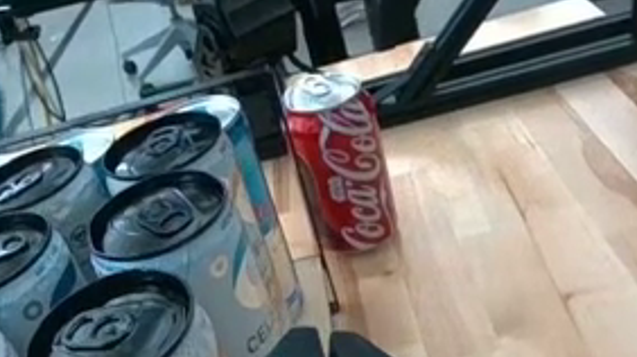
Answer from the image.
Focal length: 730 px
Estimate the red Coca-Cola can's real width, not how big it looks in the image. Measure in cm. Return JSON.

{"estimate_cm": 5.7}

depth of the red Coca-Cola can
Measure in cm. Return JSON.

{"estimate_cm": 48.0}

